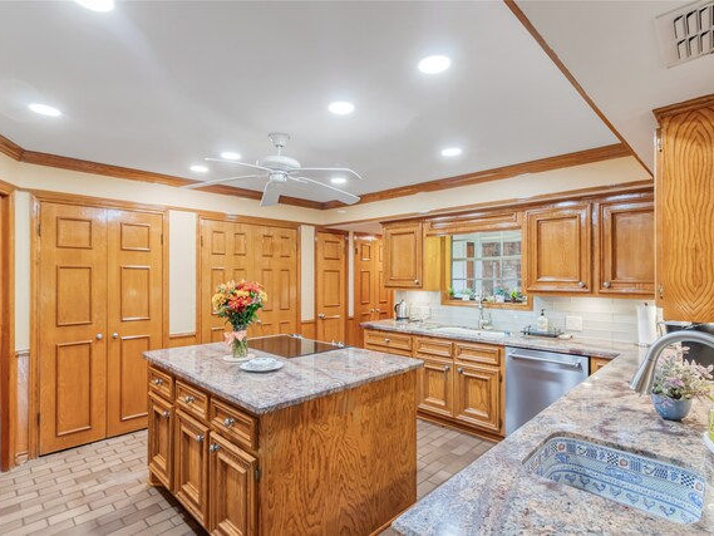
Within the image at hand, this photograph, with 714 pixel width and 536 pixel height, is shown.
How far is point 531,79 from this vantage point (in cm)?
196

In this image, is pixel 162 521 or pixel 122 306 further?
pixel 122 306

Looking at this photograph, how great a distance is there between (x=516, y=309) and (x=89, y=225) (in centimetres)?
413

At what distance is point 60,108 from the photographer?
2.29 metres

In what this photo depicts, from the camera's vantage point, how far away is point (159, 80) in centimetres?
197

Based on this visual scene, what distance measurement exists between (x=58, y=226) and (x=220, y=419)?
8.27ft

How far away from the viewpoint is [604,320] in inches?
135

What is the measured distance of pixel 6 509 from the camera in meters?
2.44

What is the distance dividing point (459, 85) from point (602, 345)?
242 cm

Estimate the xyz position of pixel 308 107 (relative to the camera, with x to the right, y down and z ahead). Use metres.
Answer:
(-0.29, -0.95, 2.27)

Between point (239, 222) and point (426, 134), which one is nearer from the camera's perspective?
point (426, 134)

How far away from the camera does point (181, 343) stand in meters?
3.99

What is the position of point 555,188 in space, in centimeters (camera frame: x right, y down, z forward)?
(171, -68, 338)

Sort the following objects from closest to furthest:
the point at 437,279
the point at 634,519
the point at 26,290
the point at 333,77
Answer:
the point at 634,519, the point at 333,77, the point at 26,290, the point at 437,279

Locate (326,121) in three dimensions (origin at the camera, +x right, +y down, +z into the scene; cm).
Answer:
(-20, -94, 248)

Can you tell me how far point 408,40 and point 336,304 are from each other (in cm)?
429

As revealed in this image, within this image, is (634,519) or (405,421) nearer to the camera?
(634,519)

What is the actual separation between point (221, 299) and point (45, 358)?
1.98m

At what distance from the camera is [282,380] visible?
2069 millimetres

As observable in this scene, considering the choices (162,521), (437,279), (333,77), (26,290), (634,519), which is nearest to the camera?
(634,519)

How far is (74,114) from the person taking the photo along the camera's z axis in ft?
7.79

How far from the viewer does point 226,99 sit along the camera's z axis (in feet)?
7.13

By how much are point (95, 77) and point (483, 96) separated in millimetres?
2032
